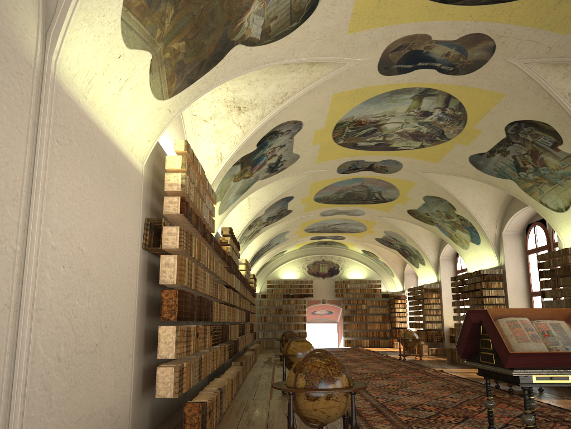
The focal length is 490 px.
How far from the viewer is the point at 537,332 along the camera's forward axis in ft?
20.8

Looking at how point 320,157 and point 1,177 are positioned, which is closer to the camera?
point 1,177

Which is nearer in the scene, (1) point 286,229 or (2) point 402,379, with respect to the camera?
(2) point 402,379

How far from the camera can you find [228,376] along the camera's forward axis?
12.3m

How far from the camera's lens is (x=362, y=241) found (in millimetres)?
33327

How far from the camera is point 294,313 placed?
35.9 metres

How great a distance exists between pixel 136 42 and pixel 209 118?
553cm

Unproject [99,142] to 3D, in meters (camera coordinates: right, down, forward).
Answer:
(-2.16, -0.95, 5.75)

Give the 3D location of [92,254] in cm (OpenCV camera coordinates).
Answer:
(-216, 34, 553)

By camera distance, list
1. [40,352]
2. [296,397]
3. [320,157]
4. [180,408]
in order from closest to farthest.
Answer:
[40,352] → [296,397] → [180,408] → [320,157]

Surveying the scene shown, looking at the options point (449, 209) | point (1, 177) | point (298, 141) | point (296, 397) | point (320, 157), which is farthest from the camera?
point (449, 209)

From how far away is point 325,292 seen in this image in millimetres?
37120

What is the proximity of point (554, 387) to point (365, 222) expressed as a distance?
1542cm

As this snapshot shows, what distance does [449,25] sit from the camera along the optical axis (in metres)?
9.71

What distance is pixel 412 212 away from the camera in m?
23.5

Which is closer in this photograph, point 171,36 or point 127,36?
point 127,36

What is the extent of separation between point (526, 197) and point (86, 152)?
47.9 ft

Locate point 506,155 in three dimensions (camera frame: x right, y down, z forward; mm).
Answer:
(6613, -2055, 14787)

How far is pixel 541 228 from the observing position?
61.3 ft

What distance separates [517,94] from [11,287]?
11.7m

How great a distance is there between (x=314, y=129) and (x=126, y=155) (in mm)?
7923

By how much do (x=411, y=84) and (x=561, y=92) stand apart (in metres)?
3.33

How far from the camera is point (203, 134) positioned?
11712mm
